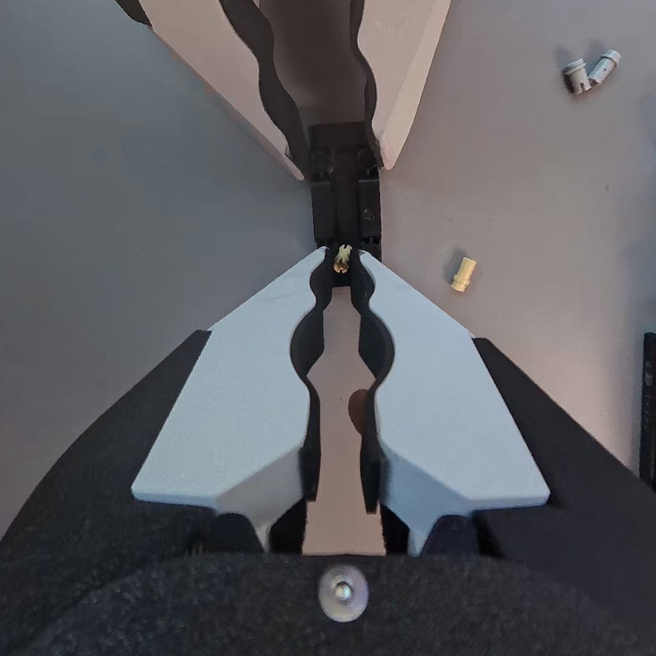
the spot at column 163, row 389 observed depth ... 8.4 centimetres.
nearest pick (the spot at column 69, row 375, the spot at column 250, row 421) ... The spot at column 250, row 421.
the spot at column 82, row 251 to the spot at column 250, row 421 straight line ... 13.2 centimetres.
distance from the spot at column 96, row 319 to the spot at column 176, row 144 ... 7.8 centimetres.
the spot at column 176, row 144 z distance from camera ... 15.2 centimetres.
